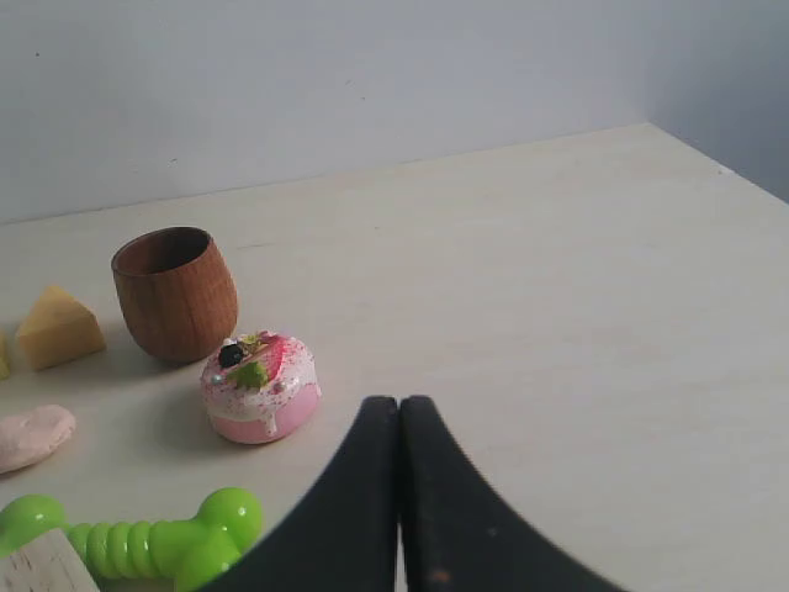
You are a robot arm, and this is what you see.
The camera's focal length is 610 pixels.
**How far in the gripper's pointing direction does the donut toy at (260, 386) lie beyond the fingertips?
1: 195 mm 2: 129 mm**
1: 195 mm

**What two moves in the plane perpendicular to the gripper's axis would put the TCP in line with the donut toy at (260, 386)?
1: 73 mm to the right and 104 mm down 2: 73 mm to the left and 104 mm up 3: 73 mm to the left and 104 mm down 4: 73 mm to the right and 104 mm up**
3: 73 mm to the left and 104 mm down

